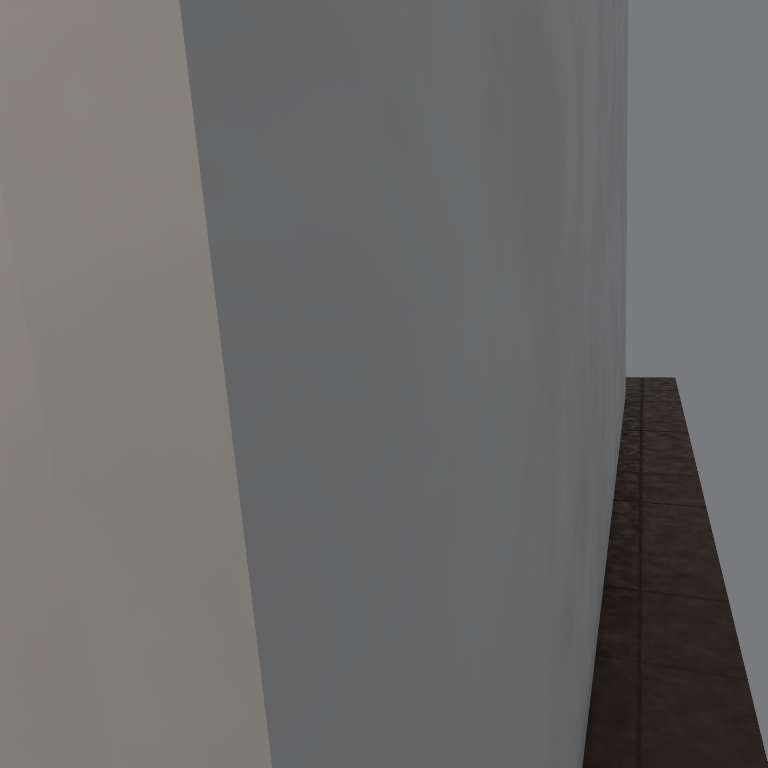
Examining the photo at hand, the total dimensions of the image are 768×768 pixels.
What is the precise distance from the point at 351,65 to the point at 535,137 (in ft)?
1.236

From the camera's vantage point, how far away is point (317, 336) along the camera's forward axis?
17.7 cm

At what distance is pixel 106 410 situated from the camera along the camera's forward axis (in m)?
0.154

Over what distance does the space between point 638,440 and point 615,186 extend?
1.246 metres

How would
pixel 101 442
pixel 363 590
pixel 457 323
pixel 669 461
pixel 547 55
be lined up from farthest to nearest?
pixel 669 461
pixel 547 55
pixel 457 323
pixel 363 590
pixel 101 442

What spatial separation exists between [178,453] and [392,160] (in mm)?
138

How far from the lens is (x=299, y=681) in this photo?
170mm

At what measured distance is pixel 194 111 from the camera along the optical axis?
12.8 cm

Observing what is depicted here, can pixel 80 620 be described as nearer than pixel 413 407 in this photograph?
Yes

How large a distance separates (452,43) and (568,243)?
20.18 inches

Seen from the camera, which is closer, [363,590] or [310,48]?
[310,48]

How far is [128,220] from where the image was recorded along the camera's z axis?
0.456ft

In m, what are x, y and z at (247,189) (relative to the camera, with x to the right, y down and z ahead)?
(-0.032, -0.046, 0.145)

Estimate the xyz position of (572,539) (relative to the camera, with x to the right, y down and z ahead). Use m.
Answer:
(0.262, 0.216, 0.859)

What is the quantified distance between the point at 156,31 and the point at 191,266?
0.156 feet

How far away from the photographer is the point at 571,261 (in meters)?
0.805

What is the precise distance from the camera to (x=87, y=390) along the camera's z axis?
155 mm

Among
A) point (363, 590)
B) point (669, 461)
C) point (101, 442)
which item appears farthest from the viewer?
point (669, 461)

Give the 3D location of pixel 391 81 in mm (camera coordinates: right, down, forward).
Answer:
(3, -111, 227)

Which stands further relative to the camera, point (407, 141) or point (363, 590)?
point (407, 141)

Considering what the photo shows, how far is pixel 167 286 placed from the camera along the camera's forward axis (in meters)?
0.139

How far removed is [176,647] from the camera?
0.531ft

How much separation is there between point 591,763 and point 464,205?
110.1 cm
